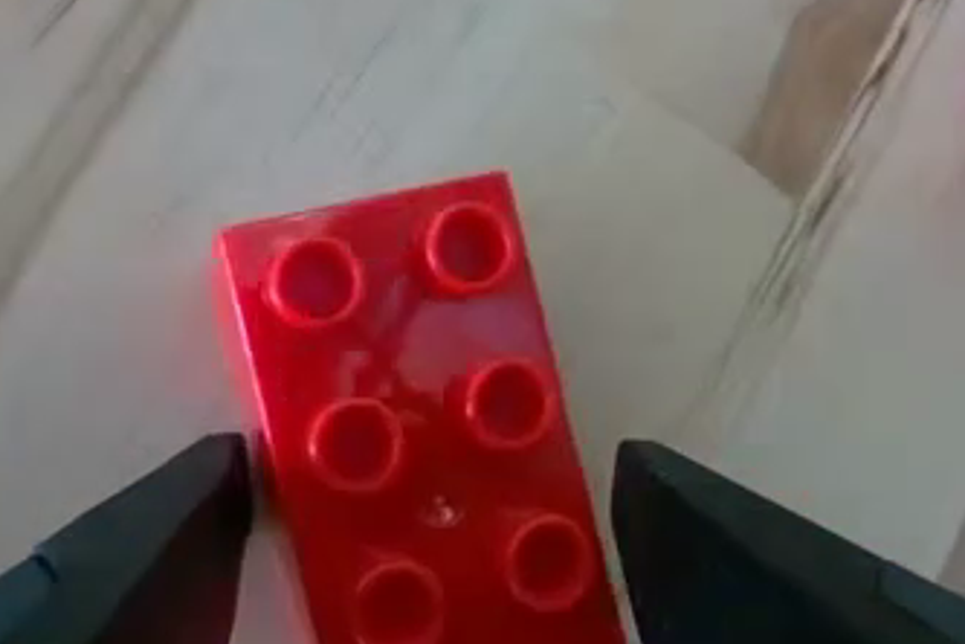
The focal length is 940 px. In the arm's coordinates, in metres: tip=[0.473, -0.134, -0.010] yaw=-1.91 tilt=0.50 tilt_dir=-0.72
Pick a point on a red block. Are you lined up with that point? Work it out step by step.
Red block: at (436, 500)
Spot straight below the gripper: (445, 488)
Gap right in the picture ≈ -0.006 m
Gap up in the picture ≈ 0.000 m
Picture right, in the arm's axes = (cos(yaw), sin(yaw)) = (cos(-1.91), sin(-1.91)) = (-0.333, -0.943)
Picture up, in the arm's axes = (-sin(yaw), cos(yaw)) = (0.943, -0.333)
Move = gap right × picture right + gap up × picture up = -0.006 × (-0.333, -0.943) + 0.000 × (0.943, -0.333) = (0.002, 0.006) m
New position = tip + move = (0.473, -0.134) + (0.002, 0.006) = (0.475, -0.128) m
Distance to move = √(0.002² + 0.006²) = 0.006 m
Lined up (within 0.02 m)? 0.006 < 0.02, so yes
